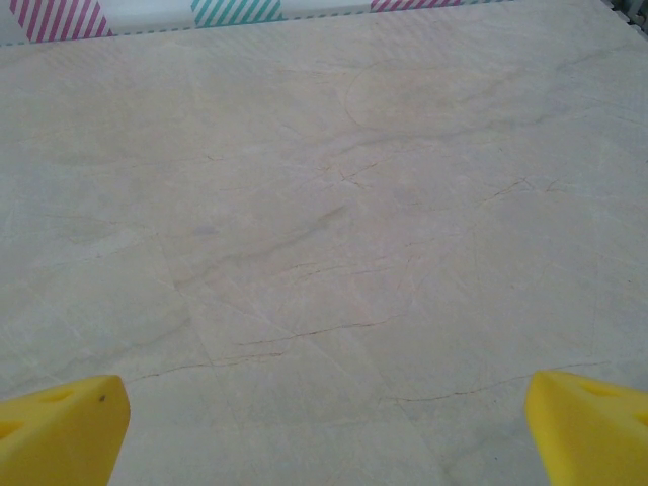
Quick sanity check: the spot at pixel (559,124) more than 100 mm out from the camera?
yes
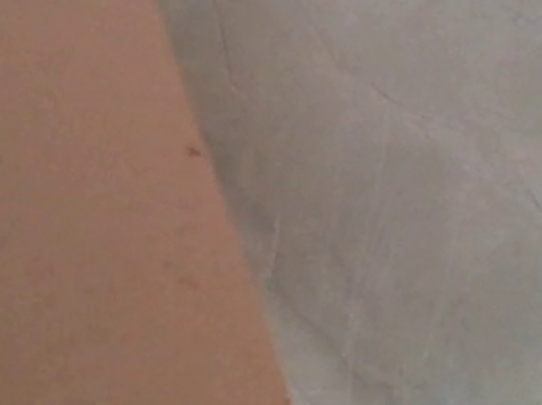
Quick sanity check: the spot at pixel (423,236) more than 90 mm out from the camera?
yes
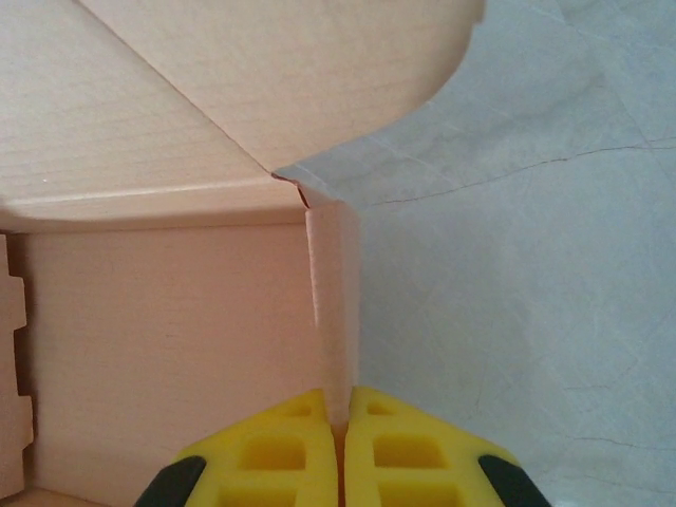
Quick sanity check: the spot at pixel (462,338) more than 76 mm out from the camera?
yes
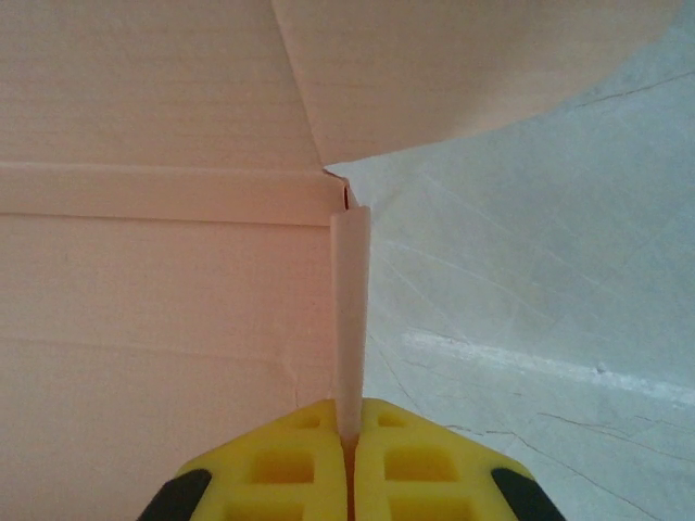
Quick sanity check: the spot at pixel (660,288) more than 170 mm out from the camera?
no
